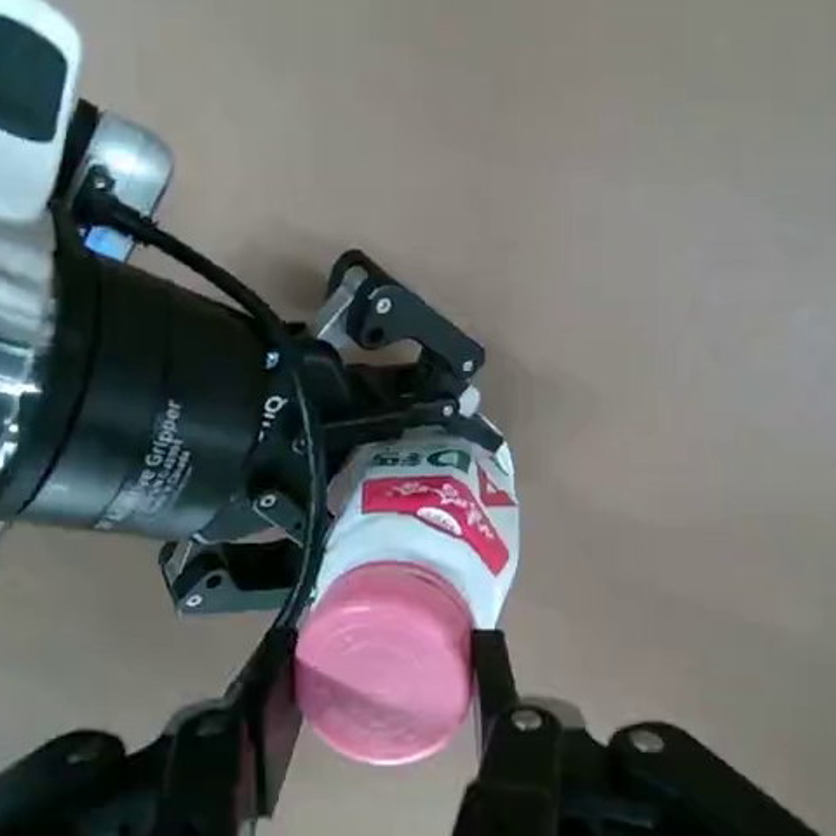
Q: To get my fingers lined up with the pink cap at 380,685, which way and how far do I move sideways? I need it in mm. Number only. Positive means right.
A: -1
